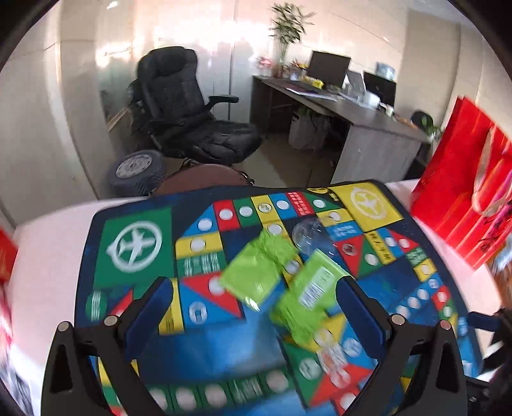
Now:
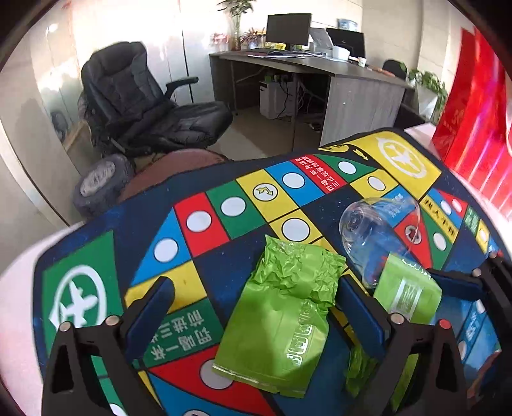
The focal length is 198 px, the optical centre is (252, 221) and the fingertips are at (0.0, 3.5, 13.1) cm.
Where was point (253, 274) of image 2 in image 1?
[250, 242]
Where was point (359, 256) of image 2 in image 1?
[305, 249]
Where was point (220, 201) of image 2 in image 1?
[239, 206]
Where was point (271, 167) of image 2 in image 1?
[272, 194]
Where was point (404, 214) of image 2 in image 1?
[348, 237]
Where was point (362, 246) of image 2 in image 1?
[308, 245]
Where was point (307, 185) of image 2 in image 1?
[289, 209]
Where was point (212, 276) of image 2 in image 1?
[227, 241]
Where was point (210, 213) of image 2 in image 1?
[232, 212]
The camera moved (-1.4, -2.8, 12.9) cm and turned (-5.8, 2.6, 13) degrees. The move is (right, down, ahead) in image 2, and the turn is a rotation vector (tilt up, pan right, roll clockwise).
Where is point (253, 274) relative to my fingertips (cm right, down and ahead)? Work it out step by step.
Same point in image 1: (250, 242)
Lens distortion: small
Corrected for the turn = (250, 242) rotated by (5.8, -2.6, -13) degrees = (244, 223)
Disparity in y = 223 − 274 = -51 px
Pixels from centre = 223 − 221 = 2 px
Depth = (focal length × move down − pixels from centre × move ahead) ÷ disparity = (198 × (-2.8) − 2 × 12.9) ÷ (-51) = (-554.4 − 25.8) ÷ (-51) = -580.2 ÷ (-51) = 11.4 cm
Right of the camera = (x − centre x) × depth ÷ focal length = (253 − 252) × 11.4 ÷ 198 = 0.1 cm
Down from the camera = (y − centre y) × depth ÷ focal length = (274 − 221) × 11.4 ÷ 198 = 3.1 cm
Offset = (right, down, depth) − fingertips = (0.1, 3.1, 11.4) − (0.0, 3.5, 13.1) = (0.1, -0.4, -1.7) cm
Between the fingers? yes
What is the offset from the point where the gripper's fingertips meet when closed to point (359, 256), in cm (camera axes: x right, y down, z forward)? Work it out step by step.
Same point in image 1: (305, 249)
Lens distortion: too large to triangulate
Estimated depth ≈ 12.4 cm
Right of the camera ≈ 7.6 cm
Down from the camera ≈ 2.5 cm
Offset = (right, down, depth) − fingertips = (7.6, 2.5, 12.4) − (0.0, 3.5, 13.1) = (7.6, -1.0, -0.7) cm
Between the fingers? no
